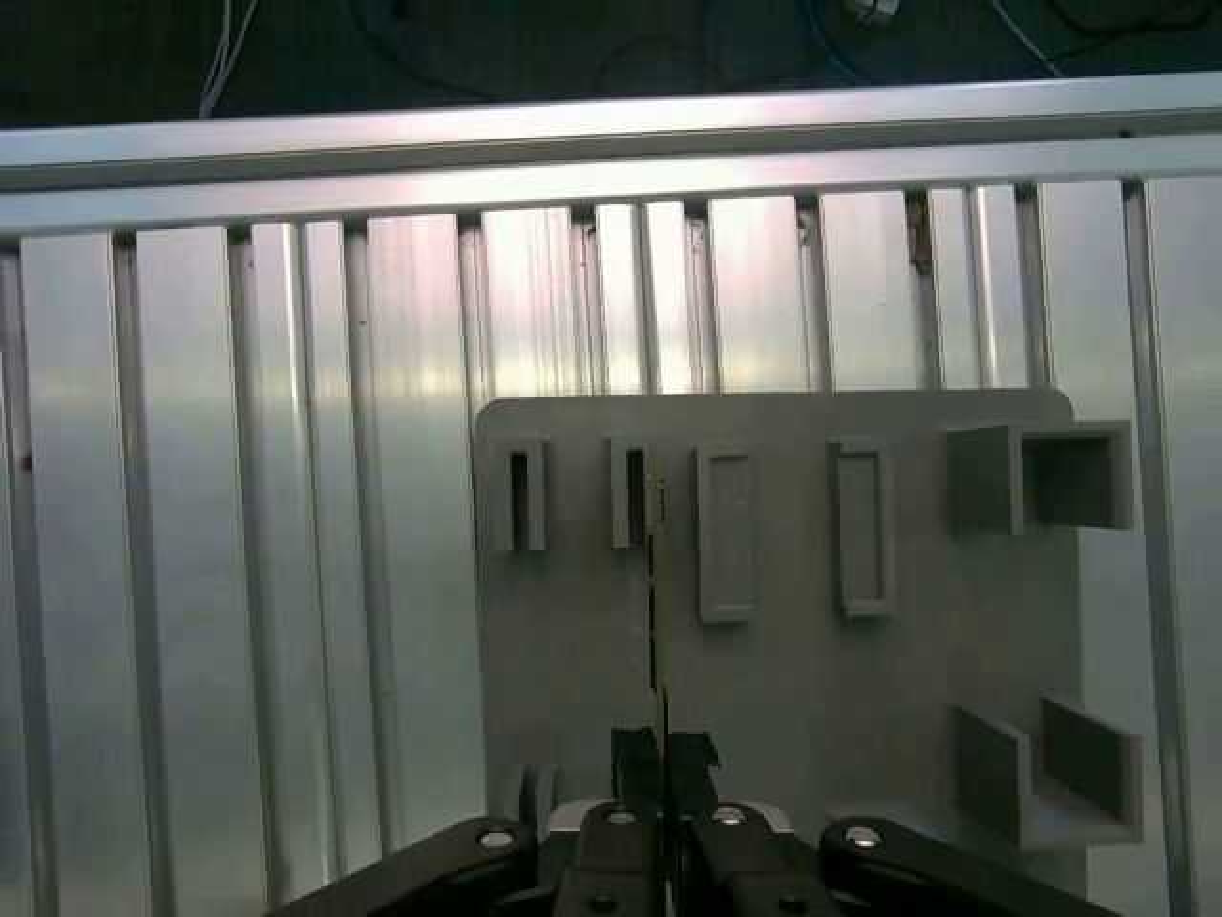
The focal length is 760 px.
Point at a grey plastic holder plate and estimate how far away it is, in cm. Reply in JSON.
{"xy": [837, 625], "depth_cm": 25.6}
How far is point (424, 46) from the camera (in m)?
1.08
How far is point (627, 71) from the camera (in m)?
1.08
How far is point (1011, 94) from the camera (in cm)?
26.8
